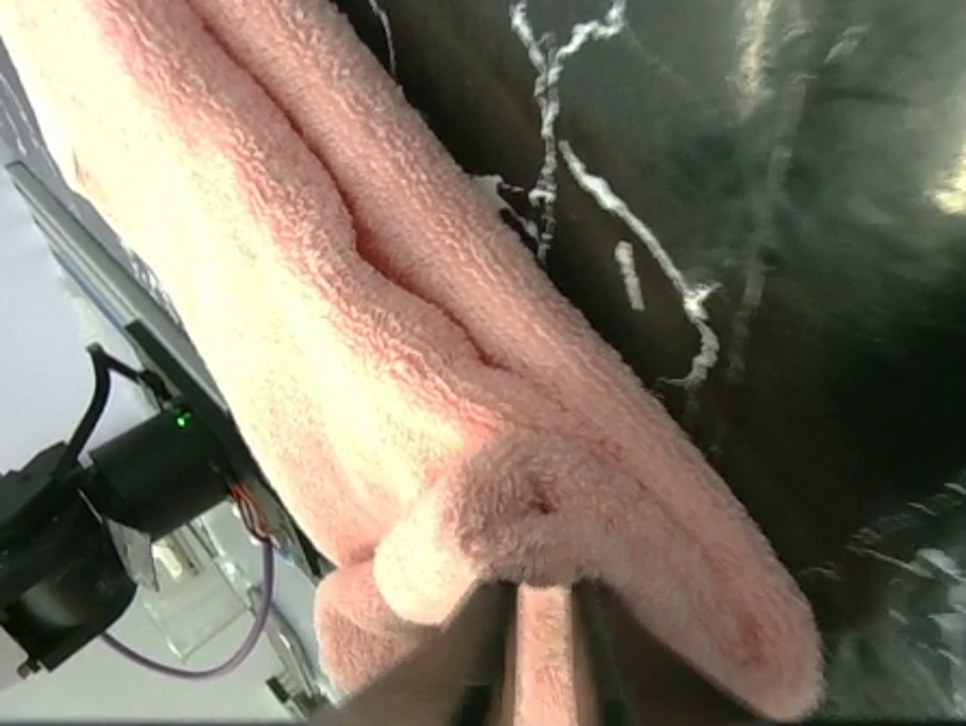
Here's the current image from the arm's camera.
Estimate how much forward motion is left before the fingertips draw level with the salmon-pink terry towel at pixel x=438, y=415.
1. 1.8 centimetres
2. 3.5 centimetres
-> 1
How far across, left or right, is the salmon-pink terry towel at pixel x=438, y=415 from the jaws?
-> 1.8 centimetres left.
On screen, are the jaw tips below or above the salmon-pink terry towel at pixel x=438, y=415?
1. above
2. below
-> 2
